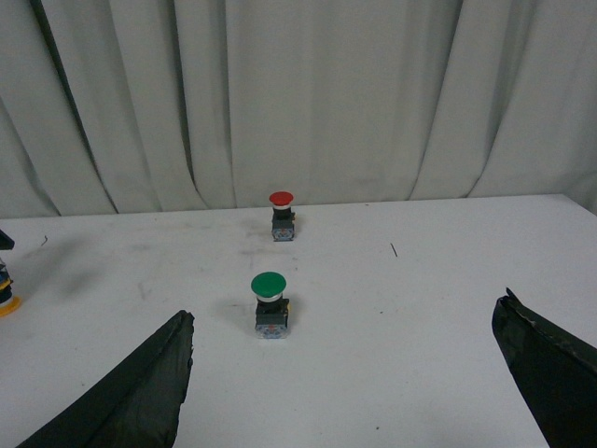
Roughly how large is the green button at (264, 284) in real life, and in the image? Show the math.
Actual span ~ 3.7 cm
Endpoints: (251, 284), (285, 284)
Apparent span = 285 - 251 = 34 px
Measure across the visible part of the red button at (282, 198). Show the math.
Actual span ~ 3.6 cm
Endpoints: (270, 198), (293, 198)
Apparent span = 293 - 270 = 23 px
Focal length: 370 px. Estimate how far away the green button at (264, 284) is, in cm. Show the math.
Distance from the camera = focal length * actual span / apparent span = 370 * 3.7 / 34 = 40.3 cm
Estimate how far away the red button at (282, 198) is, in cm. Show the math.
Distance from the camera = focal length * actual span / apparent span = 370 * 3.6 / 23 = 57.9 cm
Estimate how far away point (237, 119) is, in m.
0.594
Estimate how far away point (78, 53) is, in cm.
53.2
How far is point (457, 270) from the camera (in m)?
0.533
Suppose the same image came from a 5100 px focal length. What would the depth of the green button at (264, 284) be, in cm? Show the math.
Distance from the camera = focal length * actual span / apparent span = 5100 * 3.7 / 34 = 555.0 cm
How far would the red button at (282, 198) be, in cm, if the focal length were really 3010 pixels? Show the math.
Distance from the camera = focal length * actual span / apparent span = 3010 * 3.6 / 23 = 471.1 cm
